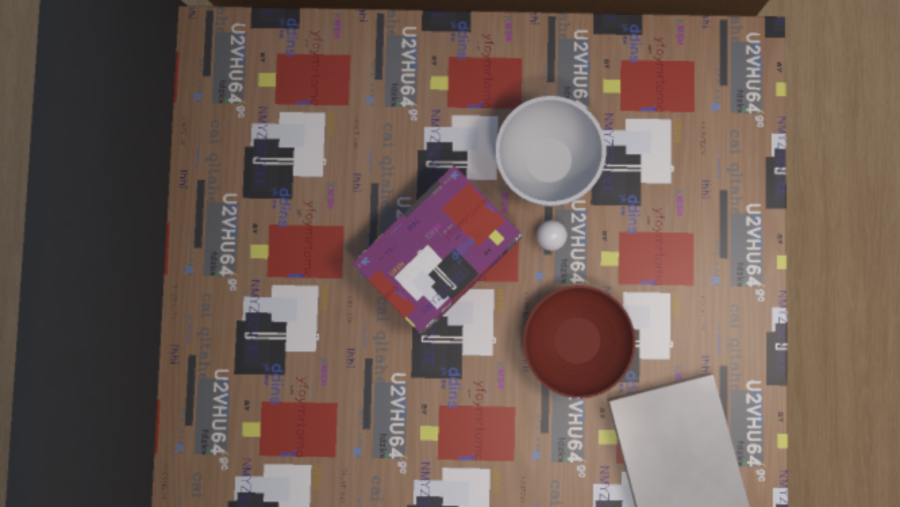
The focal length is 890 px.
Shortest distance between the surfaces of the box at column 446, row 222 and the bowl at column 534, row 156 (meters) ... 0.030 metres
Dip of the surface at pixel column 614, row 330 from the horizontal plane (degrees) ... 40 deg
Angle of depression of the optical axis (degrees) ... 84 deg
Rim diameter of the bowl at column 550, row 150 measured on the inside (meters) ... 0.130 metres
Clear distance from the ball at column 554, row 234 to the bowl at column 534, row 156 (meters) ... 0.023 metres
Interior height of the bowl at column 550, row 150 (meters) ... 0.072 metres
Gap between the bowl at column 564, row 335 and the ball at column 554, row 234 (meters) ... 0.055 metres
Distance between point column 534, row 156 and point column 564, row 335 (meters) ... 0.244 metres
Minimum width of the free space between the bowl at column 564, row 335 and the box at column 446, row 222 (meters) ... 0.077 metres
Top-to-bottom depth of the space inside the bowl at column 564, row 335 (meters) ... 0.044 metres
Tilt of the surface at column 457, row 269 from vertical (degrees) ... 90 deg
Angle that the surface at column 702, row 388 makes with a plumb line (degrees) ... 90 deg
